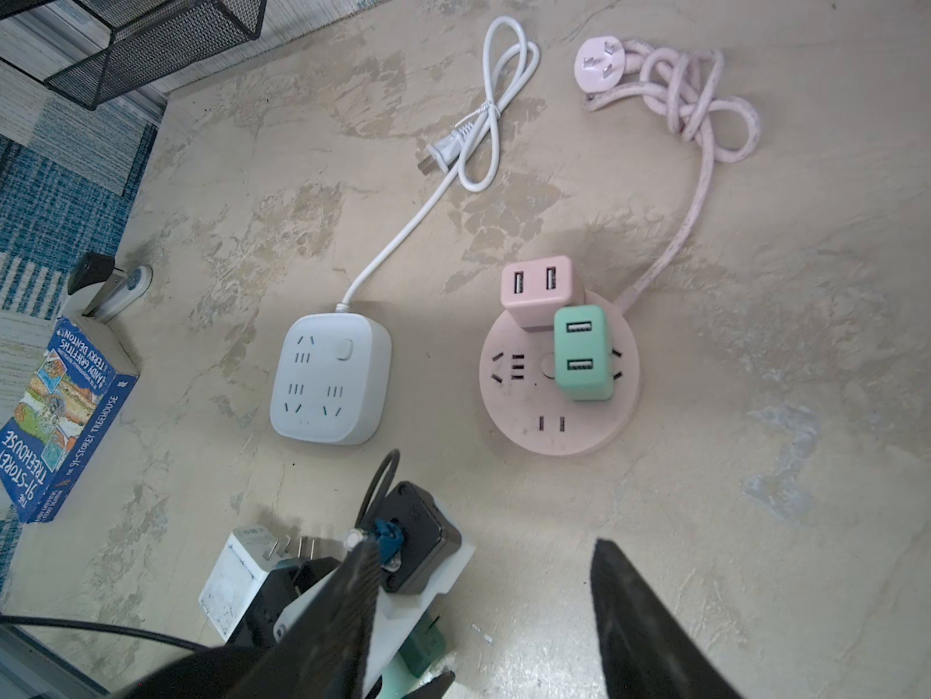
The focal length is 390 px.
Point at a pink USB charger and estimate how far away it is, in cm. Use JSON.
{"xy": [537, 290], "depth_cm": 21.0}
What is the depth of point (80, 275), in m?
0.471
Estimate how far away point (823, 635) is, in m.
0.191
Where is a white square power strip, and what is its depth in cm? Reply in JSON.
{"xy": [329, 377], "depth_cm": 31.1}
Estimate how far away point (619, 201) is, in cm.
28.5
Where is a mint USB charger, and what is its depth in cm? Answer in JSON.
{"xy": [582, 354], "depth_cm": 19.3}
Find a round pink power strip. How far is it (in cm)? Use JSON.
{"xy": [528, 436], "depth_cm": 24.0}
